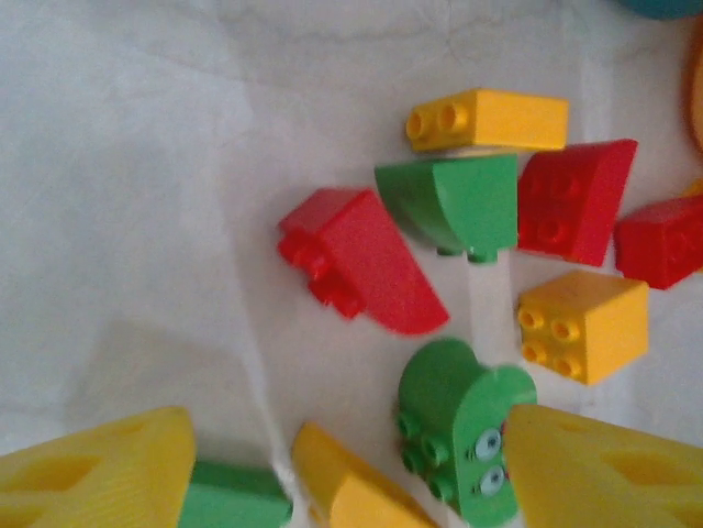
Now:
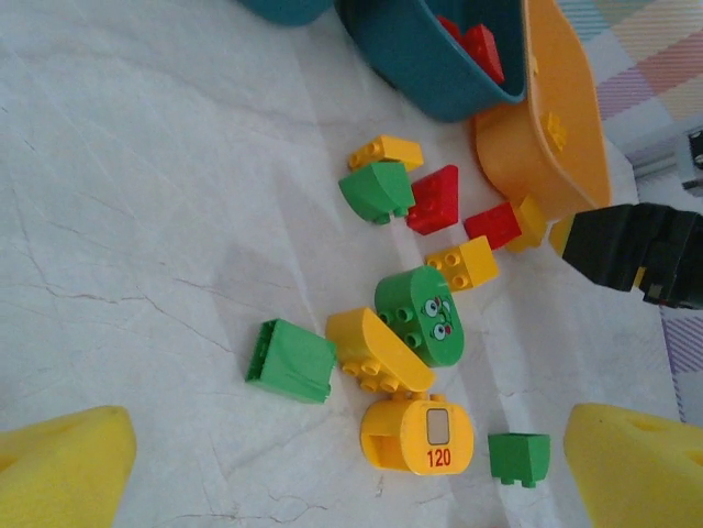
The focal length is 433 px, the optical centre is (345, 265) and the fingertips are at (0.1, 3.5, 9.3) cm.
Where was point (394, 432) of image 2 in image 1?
out of view
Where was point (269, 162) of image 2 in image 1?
[220, 140]
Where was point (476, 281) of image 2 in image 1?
[596, 372]
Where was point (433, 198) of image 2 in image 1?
[564, 219]
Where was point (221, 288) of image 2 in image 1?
[82, 411]
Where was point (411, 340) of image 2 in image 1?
[434, 489]
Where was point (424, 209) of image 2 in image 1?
[540, 238]
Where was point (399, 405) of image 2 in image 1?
out of view
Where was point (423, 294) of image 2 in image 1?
[478, 423]
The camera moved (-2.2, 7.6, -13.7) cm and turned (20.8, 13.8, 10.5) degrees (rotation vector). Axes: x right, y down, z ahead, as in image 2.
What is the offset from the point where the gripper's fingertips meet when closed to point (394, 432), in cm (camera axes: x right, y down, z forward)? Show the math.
Match in image 1: out of view, so can't triangulate
Estimated depth ≈ 22.4 cm
Right of the camera = (x - centre x) × depth / focal length = (394 - 345) × 22.4 / 433 = 2.5 cm
Down from the camera = (y - centre y) × depth / focal length = (432 - 265) × 22.4 / 433 = 8.6 cm
Offset = (right, down, depth) - fingertips = (2.5, 8.6, 22.4) - (0.1, 3.5, 9.3) = (2.4, 5.1, 13.1) cm
Between the fingers? no
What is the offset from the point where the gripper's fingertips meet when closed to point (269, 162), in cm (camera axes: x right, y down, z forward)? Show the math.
Match in image 1: (220, 140)
Lens distortion: small
Without the rotation = (220, 140) rotated by (-20.8, -13.8, -10.5) degrees = (93, 333)
Shift in x = 93 - 269 = -176 px
Pixels from centre = 93 - 345 = -252 px
Depth = (focal length × move right - pixels from centre × move ahead) / shift = (433 × (-2.2) - (-252) × (-13.7)) / (-176) = (-952.6 - 3452.4) / (-176) = -4405 / (-176) = 25.0 cm
Right of the camera = (x - centre x) × depth / focal length = (269 - 345) × 25.0 / 433 = -4.4 cm
Down from the camera = (y - centre y) × depth / focal length = (162 - 265) × 25.0 / 433 = -5.9 cm
Offset = (right, down, depth) - fingertips = (-4.4, -5.9, 25.0) - (0.1, 3.5, 9.3) = (-4.5, -9.4, 15.7) cm
Between the fingers? no
